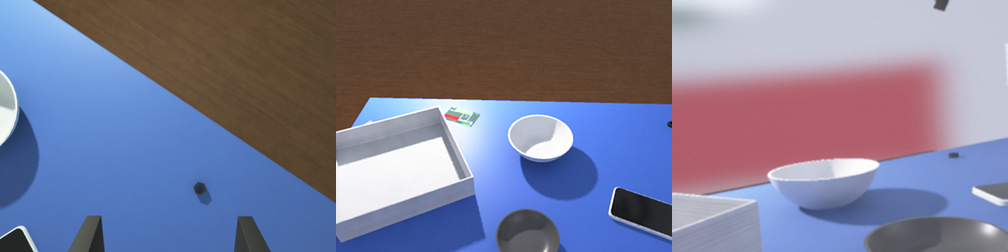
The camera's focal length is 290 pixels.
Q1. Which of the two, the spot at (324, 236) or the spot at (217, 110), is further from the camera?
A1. The spot at (217, 110)

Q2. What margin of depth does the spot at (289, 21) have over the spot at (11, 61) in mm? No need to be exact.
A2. Approx. 828mm

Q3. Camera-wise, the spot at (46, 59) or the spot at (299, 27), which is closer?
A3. The spot at (46, 59)

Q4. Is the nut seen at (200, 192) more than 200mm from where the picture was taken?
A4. Yes

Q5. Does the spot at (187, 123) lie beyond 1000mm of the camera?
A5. No

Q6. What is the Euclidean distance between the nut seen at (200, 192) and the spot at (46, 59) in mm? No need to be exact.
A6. Approx. 317mm

